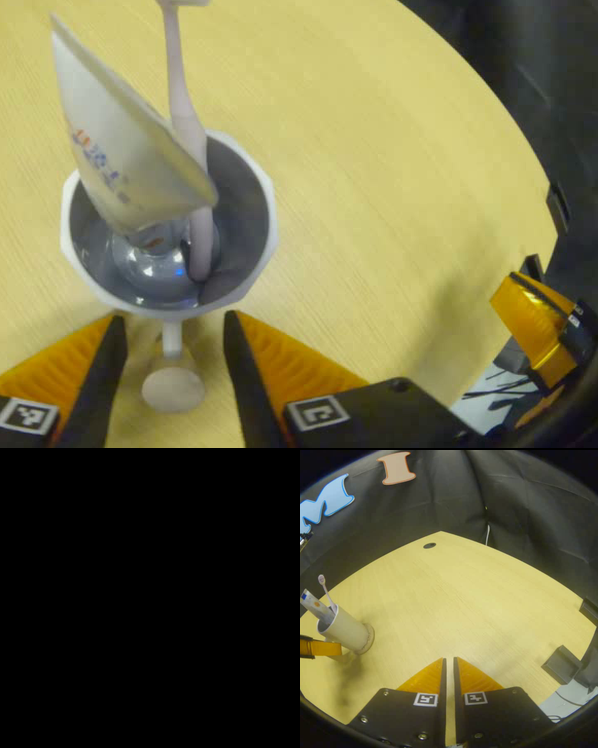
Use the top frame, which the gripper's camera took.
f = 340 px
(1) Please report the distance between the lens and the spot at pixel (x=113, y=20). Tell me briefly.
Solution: Estimated at 24.1 centimetres.
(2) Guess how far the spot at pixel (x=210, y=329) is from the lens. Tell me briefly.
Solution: Depth: 21.3 centimetres.
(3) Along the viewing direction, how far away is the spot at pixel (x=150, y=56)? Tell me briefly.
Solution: Looks like 24.7 centimetres.
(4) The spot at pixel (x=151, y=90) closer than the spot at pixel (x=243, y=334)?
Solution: No.
